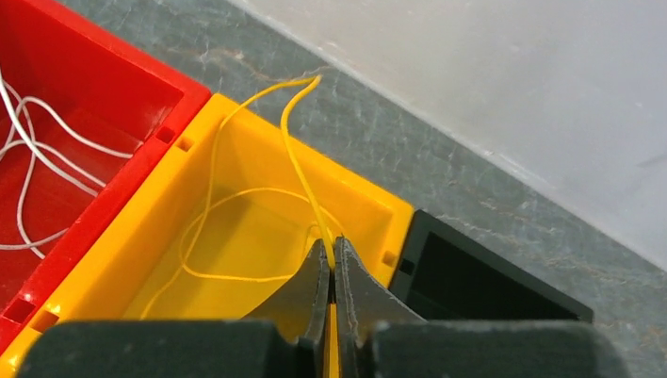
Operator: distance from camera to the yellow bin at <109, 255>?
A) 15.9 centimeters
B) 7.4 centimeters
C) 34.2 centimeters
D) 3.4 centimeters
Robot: A)
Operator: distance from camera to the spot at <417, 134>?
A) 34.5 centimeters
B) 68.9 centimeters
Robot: A)
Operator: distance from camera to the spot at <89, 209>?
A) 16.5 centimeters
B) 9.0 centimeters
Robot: A)
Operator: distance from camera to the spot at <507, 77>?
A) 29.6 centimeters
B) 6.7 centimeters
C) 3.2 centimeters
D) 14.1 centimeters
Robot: A)
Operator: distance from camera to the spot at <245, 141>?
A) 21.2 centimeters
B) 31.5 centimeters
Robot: A)
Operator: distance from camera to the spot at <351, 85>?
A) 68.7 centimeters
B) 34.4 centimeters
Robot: B)
